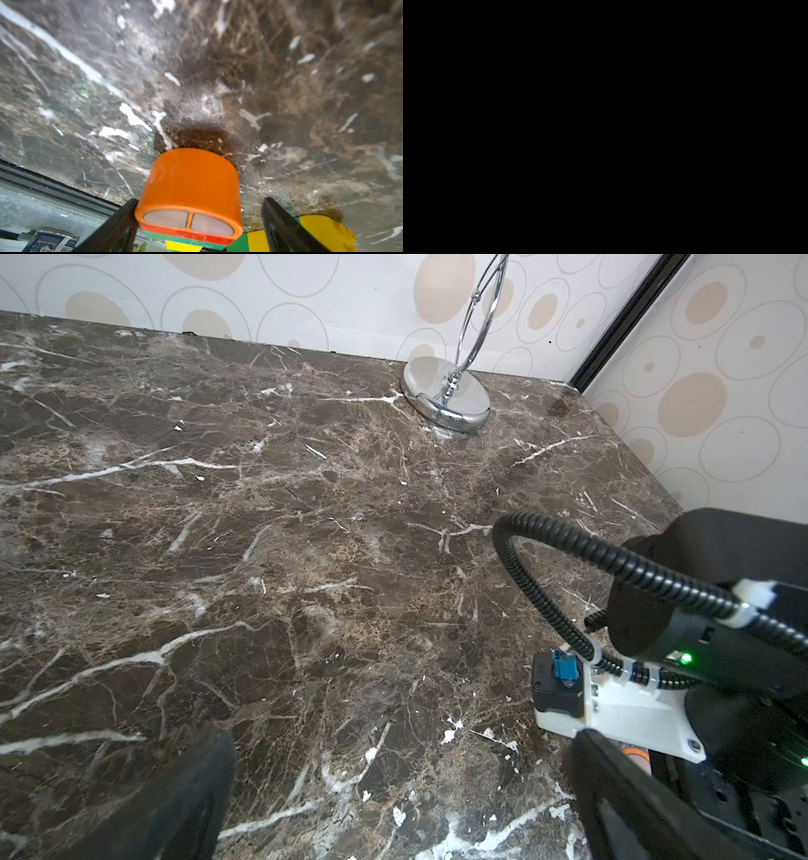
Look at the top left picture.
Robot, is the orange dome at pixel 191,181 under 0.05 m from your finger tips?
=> yes
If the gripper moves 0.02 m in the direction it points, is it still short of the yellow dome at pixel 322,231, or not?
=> no
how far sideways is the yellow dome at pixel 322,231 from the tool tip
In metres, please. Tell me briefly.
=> It comes to 0.102 m to the right.
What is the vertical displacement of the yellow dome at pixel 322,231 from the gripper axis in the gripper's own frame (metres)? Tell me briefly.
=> Just 0.040 m down.
